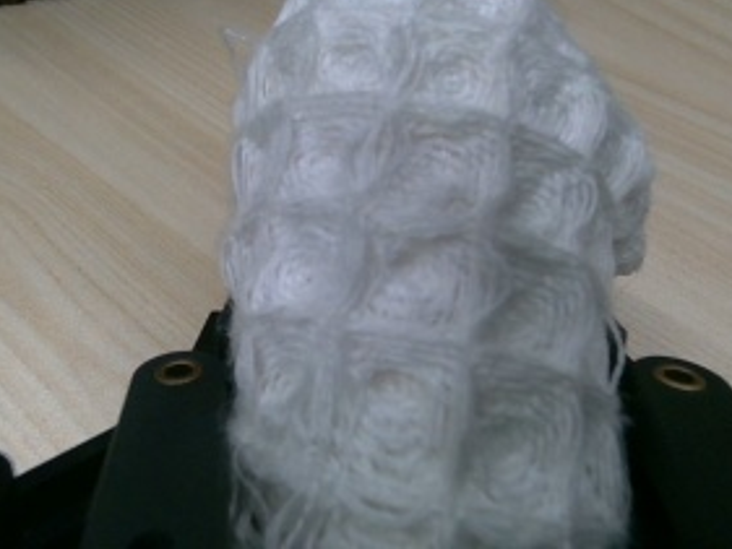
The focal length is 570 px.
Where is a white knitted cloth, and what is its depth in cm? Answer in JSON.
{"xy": [444, 173], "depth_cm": 6.5}
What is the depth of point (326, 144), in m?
0.068
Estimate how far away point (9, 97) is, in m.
0.170
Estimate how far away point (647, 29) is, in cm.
17.7
